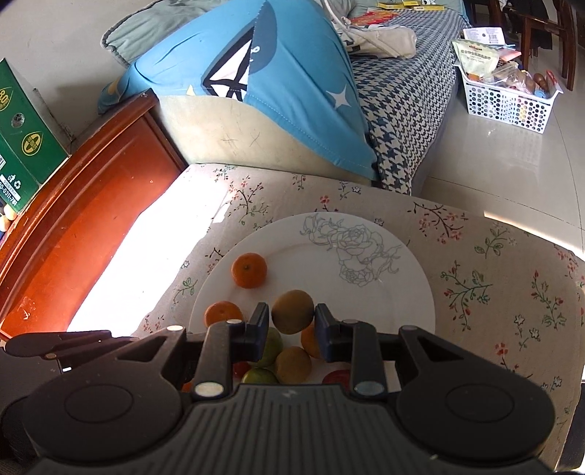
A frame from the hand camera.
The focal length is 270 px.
Operator: What's the depth of pixel 500,318 in this frame?
Robot: 6.1 inches
Operator: What's the distance to pixel 105,204 from the camera position?
Robot: 13.7 inches
Operator: Give me the depth of pixel 276,186.
Robot: 12.3 inches
Operator: please estimate depth for pixel 158,132
Robot: 15.4 inches
Operator: If I'm looking through this camera, how far away is pixel 91,187?
Robot: 12.7 inches
Operator: whether pixel 168,206 is farther from the viewer than pixel 315,207
Robot: yes
